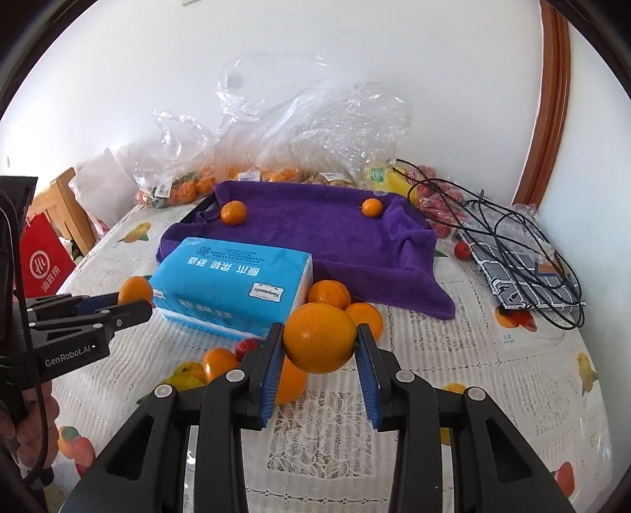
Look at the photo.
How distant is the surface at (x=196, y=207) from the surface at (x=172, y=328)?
8.6 inches
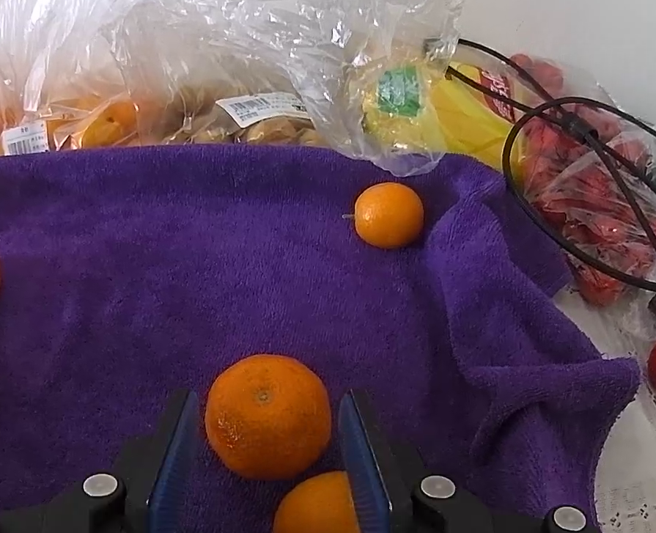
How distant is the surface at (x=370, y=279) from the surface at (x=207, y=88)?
6.0 inches
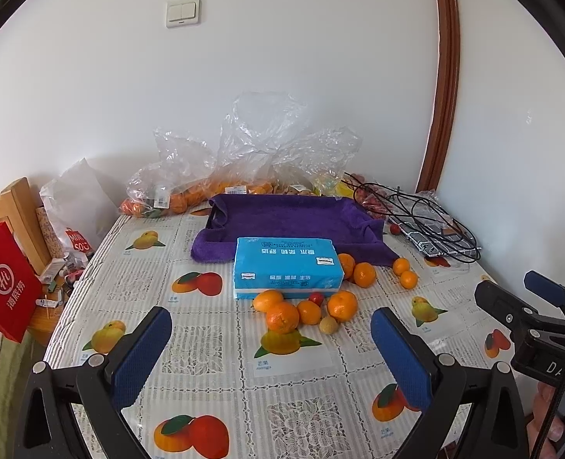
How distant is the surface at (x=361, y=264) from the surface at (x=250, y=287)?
7.4 inches
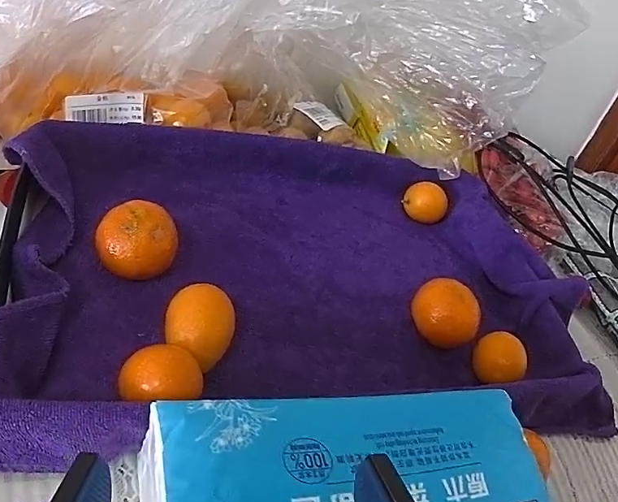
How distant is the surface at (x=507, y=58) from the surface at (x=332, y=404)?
8.7 inches
